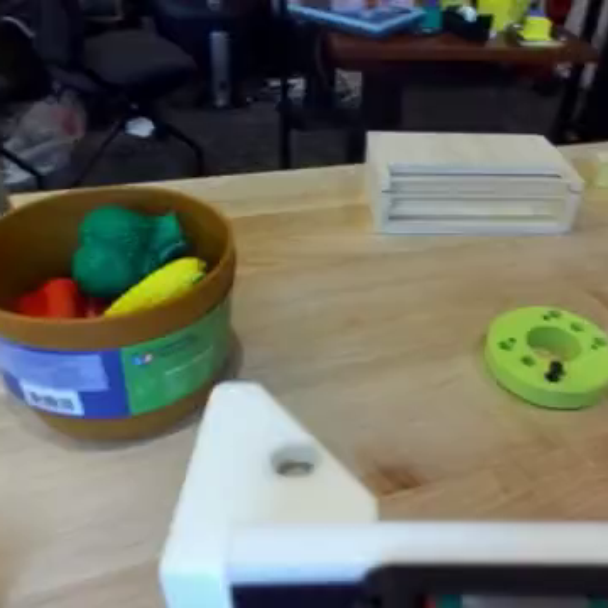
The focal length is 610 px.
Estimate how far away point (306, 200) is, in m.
0.596
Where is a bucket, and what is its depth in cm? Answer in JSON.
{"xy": [114, 374], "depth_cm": 30.9}
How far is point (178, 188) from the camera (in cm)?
59.7
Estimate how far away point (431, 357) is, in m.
0.429
